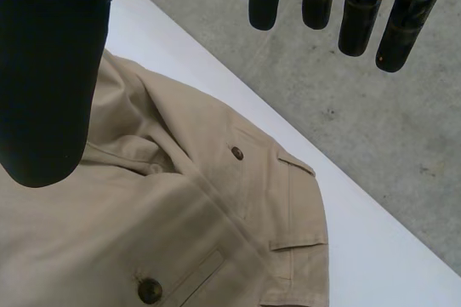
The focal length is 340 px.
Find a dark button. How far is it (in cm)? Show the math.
Location: (150, 290)
Endpoints: (138, 290), (162, 290)
Span in pixels = 162 - 138 = 24 px
Physical span ≈ 1.6 cm
Distance = focal length · physical span / span in pixels = 340 · 1.6 / 24 = 22.7 cm
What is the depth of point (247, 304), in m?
0.260
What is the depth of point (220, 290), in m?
0.252
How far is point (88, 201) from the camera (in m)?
0.248
